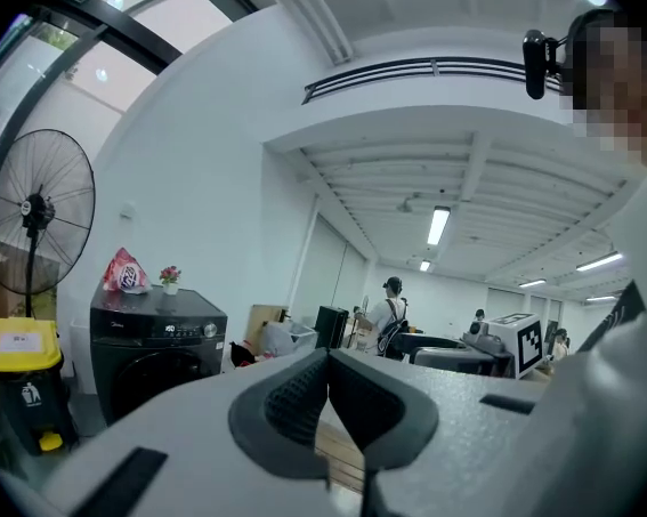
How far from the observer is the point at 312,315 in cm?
312.6

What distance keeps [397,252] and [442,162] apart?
3543 mm

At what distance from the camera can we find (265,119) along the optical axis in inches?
60.71

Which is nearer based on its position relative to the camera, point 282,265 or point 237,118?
point 237,118

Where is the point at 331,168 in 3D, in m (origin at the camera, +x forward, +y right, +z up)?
(2.175, 0.107, 1.215)

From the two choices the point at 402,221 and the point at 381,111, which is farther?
the point at 402,221

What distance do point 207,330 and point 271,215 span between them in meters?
1.483

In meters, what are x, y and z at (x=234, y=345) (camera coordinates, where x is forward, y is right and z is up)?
(1.224, -0.733, -0.709)

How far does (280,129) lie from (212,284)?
165.8 centimetres

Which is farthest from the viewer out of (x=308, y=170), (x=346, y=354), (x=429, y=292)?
(x=429, y=292)

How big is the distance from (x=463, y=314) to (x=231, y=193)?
20.885 ft

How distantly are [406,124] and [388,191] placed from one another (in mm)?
1295

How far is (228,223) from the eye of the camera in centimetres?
146.3

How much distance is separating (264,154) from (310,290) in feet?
7.200

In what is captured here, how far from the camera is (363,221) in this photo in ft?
11.817

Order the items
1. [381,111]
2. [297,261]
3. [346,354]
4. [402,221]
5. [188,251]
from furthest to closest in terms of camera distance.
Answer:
[402,221] → [297,261] → [188,251] → [381,111] → [346,354]

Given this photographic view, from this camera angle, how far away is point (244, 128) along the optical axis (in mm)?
1380

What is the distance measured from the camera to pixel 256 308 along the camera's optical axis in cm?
182.3

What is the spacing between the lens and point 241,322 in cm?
167.8

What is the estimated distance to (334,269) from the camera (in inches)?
147.39

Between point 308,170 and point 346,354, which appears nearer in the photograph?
point 346,354

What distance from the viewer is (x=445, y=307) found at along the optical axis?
4.609m

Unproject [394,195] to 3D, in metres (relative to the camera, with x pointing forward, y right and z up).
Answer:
(2.366, 1.038, 0.932)
